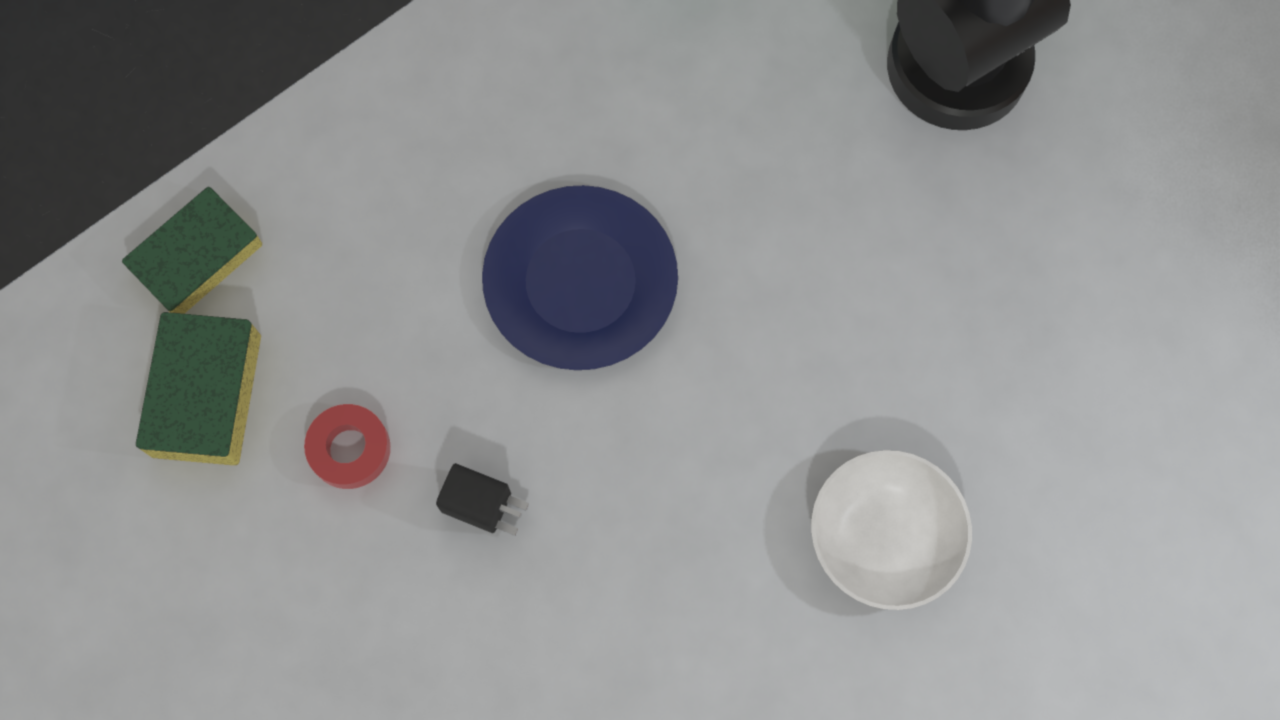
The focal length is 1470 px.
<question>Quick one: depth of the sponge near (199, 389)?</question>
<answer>~1.18 meters</answer>
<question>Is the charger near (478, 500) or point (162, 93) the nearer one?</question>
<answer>the charger near (478, 500)</answer>
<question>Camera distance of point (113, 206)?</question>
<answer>~2.06 meters</answer>
